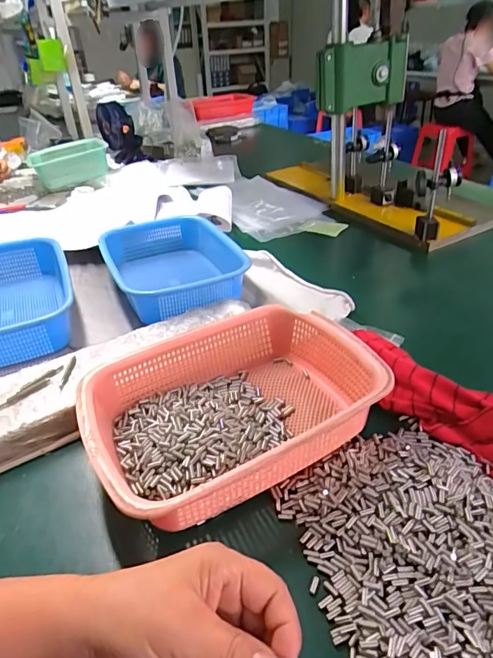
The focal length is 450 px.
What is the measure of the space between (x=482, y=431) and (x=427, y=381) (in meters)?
0.073

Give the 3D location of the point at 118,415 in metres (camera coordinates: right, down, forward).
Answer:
(-0.146, 0.098, 0.514)

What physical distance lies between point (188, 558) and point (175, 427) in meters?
0.198

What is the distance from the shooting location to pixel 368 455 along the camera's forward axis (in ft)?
1.490

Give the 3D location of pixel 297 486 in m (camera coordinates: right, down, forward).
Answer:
(0.049, 0.153, 0.439)

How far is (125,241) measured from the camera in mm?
847

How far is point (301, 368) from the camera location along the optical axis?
1.875 ft

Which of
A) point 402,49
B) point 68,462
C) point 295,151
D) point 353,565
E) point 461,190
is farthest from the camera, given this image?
point 295,151

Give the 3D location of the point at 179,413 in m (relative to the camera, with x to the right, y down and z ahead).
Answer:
(-0.072, 0.091, 0.484)

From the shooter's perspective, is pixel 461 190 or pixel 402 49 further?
pixel 461 190

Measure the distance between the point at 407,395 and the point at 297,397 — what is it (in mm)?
126

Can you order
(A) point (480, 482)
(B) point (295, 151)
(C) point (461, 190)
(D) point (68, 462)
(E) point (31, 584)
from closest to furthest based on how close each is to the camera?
(E) point (31, 584), (A) point (480, 482), (D) point (68, 462), (C) point (461, 190), (B) point (295, 151)

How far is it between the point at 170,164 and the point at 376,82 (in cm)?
62.4

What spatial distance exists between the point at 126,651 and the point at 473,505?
1.001 ft

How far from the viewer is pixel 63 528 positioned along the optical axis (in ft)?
1.373

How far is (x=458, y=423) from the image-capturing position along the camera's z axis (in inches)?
18.67

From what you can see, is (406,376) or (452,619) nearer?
(452,619)

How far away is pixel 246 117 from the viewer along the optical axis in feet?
6.204

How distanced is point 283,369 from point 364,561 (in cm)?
25.5

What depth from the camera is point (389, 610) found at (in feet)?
1.128

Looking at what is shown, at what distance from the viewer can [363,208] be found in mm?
1049

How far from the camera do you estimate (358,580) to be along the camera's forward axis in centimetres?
36.3

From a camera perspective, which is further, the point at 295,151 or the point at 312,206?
the point at 295,151
